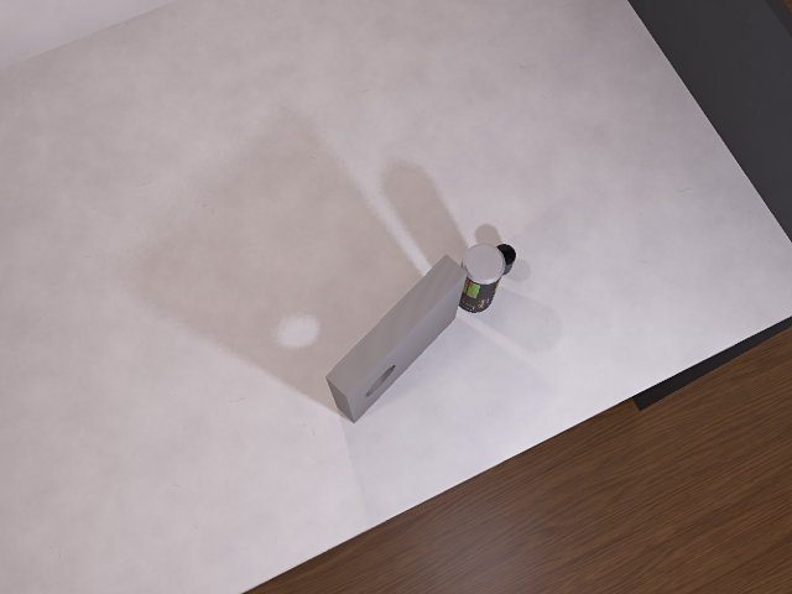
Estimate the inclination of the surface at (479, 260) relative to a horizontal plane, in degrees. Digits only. 0
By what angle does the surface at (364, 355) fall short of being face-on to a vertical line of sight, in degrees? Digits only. 0
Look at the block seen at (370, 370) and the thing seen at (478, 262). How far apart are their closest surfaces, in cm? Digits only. 1.6
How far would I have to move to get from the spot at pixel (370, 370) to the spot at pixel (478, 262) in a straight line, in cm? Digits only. 20.4
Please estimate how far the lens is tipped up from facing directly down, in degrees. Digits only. 17
